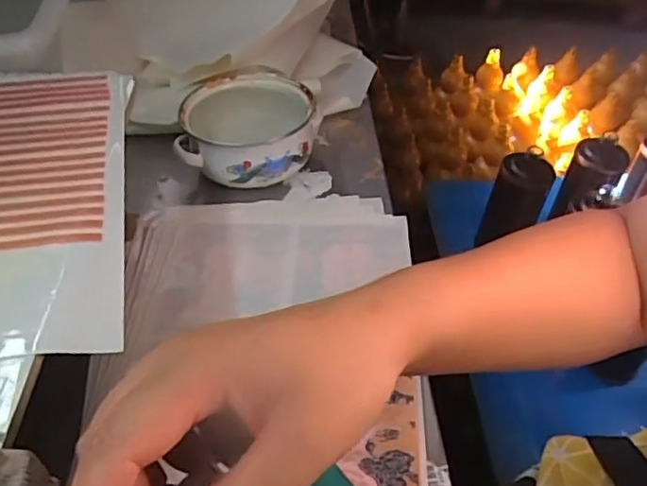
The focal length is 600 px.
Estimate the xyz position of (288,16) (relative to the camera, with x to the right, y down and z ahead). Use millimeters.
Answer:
(-45, -291, 779)

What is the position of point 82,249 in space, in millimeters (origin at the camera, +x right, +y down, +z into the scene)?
(-146, 4, 367)

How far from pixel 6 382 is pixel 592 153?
868mm

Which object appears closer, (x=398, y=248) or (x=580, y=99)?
(x=398, y=248)

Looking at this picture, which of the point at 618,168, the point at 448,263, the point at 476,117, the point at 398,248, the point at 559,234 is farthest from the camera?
the point at 476,117

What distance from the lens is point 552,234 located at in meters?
0.375

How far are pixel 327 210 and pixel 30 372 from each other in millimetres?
340

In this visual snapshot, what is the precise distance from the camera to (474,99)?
150.4 centimetres

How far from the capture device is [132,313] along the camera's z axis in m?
0.496

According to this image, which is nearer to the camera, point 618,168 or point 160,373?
point 160,373

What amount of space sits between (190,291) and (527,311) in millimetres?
299

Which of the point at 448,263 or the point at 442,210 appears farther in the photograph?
the point at 442,210

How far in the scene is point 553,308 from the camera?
0.318m

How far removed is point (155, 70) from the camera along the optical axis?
2.426ft

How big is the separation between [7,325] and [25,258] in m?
0.053

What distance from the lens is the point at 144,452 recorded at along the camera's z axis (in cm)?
19.6

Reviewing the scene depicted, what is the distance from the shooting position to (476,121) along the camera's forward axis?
144.5 cm

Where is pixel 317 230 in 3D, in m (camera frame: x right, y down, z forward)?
(-0.005, -0.012, 0.565)

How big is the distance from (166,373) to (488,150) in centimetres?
127.6

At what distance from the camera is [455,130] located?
4.349 feet

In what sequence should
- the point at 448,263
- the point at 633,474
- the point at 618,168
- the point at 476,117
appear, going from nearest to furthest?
the point at 448,263
the point at 633,474
the point at 618,168
the point at 476,117

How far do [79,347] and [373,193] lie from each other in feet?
1.169

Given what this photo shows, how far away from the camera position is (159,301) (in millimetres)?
504
